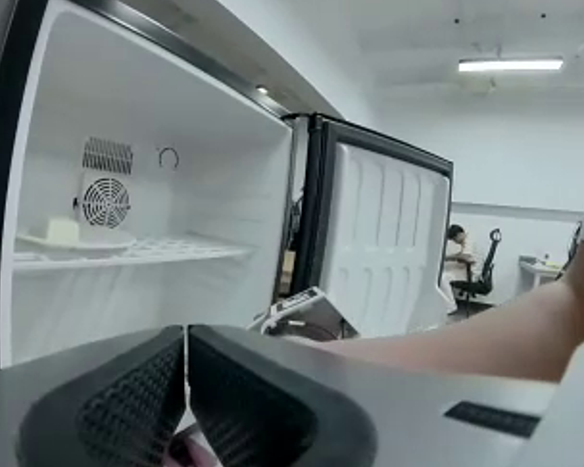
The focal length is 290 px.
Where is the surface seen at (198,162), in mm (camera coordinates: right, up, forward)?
(-166, 130, 504)

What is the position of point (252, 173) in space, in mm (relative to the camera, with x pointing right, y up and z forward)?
(-60, 95, 464)

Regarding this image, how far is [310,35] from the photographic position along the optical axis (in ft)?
7.393

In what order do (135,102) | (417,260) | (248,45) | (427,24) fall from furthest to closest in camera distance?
(427,24), (248,45), (417,260), (135,102)

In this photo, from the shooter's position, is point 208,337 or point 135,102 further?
point 135,102

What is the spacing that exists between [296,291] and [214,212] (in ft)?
0.627

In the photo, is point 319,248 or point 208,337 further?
point 319,248

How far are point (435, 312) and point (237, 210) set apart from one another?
1.567 feet

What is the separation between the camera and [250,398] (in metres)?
0.080

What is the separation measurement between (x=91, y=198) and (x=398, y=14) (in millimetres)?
3864

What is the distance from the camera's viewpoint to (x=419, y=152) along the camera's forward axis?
1.895ft

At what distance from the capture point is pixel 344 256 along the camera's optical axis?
49.8 centimetres

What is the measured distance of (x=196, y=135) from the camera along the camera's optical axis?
1.447 feet

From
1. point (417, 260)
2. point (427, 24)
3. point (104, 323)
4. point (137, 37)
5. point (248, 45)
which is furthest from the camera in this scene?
point (427, 24)

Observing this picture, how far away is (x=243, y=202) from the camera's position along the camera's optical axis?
1.551 feet

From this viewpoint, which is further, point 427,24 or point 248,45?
point 427,24

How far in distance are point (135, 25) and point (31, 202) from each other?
26.9 centimetres

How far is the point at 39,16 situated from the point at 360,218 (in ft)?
1.623

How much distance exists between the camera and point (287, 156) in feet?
1.459

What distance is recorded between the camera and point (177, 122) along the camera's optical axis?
0.374m

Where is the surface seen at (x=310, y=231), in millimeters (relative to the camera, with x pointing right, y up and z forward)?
(27, 3, 446)

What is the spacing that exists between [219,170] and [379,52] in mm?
4181

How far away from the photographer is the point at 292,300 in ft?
1.201
